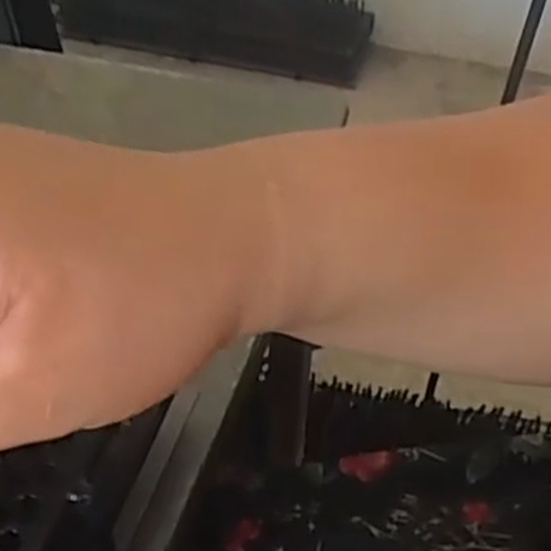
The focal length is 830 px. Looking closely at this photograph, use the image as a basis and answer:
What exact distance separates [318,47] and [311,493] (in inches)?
44.10

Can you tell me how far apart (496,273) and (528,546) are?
0.572 ft

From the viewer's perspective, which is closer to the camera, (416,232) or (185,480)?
(416,232)

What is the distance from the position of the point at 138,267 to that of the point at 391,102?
136.1 cm

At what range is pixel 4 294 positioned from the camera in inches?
6.86

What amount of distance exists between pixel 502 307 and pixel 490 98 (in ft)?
4.519

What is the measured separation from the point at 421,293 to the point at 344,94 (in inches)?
47.94

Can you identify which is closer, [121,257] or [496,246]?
[121,257]

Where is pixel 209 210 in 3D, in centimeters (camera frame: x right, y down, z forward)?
(-1.5, -1.4, 18.6)

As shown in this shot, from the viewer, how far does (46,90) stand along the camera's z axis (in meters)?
0.539

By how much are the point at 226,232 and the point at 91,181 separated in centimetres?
3.3

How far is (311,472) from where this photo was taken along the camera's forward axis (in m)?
0.432

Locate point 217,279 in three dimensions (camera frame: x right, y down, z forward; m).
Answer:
(-0.014, 0.001, 0.197)

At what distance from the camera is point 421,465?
43.3cm

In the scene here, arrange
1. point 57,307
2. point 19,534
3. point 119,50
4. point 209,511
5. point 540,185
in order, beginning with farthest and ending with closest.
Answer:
point 119,50 → point 209,511 → point 540,185 → point 19,534 → point 57,307

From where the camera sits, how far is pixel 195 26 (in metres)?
1.449

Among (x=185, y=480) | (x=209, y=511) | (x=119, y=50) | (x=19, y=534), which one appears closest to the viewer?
(x=19, y=534)

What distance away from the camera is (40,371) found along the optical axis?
175mm

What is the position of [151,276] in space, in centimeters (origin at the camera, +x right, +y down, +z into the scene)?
(-2.7, 0.0, 18.3)

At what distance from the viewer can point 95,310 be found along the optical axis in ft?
0.582

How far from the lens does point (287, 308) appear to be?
218 millimetres

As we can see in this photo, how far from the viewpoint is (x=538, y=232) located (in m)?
0.264

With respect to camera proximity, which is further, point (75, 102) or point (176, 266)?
point (75, 102)
